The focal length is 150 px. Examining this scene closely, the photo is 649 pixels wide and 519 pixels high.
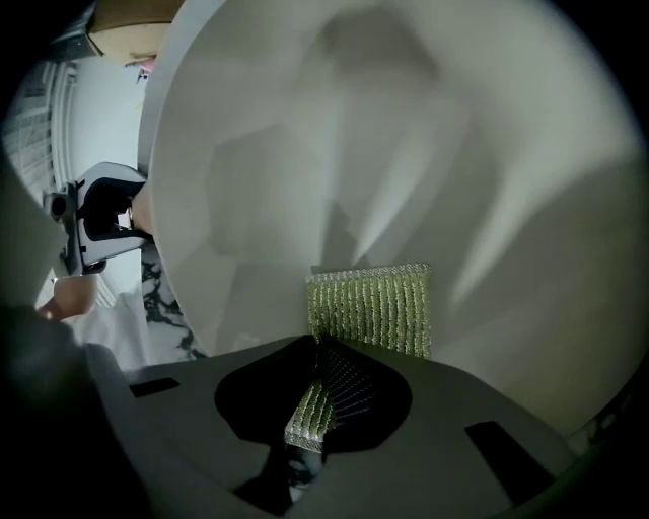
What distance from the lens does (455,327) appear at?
0.07 meters

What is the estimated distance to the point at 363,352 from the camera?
79mm

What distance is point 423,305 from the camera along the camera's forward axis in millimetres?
102

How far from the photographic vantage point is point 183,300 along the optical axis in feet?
0.30

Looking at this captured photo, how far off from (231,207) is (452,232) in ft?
0.52

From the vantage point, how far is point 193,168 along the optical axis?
9.1cm

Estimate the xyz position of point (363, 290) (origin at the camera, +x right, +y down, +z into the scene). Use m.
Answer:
(0.031, 0.022, 0.112)

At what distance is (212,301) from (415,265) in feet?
0.52

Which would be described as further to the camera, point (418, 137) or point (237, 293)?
point (237, 293)

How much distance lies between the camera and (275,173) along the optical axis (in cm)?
11.3

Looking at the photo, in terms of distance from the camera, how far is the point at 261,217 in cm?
11.6

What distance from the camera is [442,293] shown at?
0.08 m

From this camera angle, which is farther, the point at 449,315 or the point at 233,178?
the point at 233,178

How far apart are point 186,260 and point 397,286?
0.16 meters

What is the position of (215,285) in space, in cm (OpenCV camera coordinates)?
(-8.3, 1.9, 10.5)

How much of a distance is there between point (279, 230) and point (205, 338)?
10.4cm
